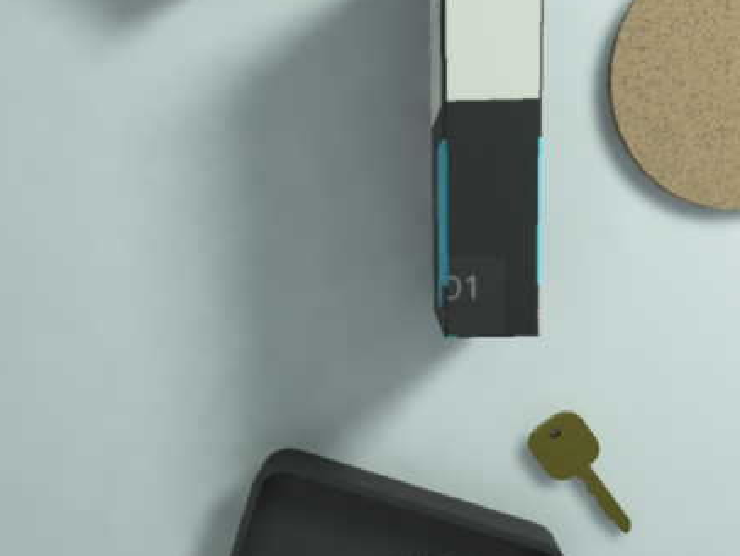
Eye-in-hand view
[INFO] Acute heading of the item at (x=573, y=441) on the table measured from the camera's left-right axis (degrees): 53°
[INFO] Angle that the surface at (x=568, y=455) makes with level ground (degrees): 0°
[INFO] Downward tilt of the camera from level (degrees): 84°
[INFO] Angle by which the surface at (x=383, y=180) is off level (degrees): 0°
